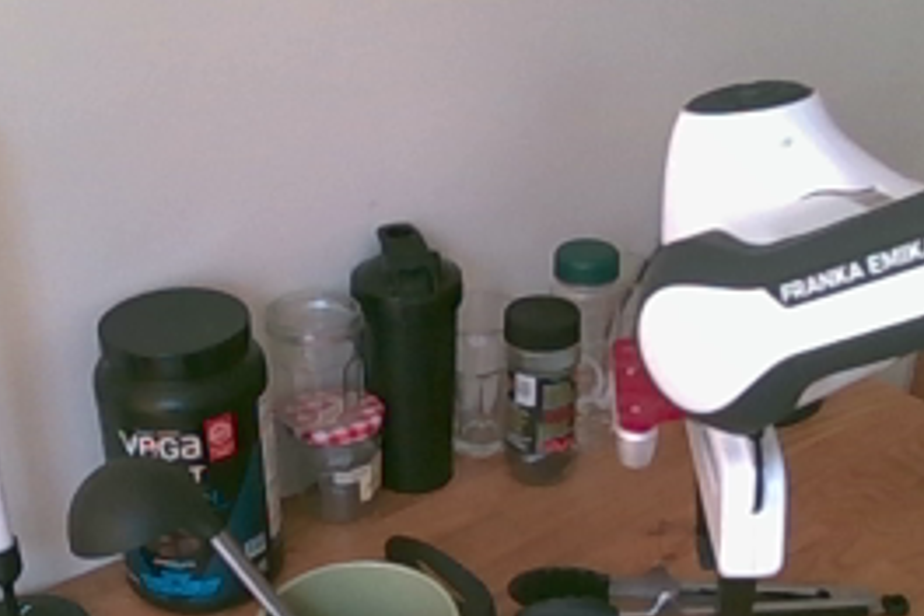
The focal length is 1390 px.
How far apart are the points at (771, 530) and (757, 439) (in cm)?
5.5
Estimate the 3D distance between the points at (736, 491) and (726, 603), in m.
0.117
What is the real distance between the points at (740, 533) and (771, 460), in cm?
4.5
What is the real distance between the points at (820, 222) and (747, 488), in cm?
16.0
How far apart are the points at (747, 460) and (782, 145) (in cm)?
16.8
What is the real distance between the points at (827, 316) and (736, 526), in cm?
20.4
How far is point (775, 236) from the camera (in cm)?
65.0
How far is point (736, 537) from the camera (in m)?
0.770
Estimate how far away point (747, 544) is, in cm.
77.1
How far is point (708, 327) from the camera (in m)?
0.637
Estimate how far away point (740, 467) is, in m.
0.758
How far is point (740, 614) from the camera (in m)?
0.855
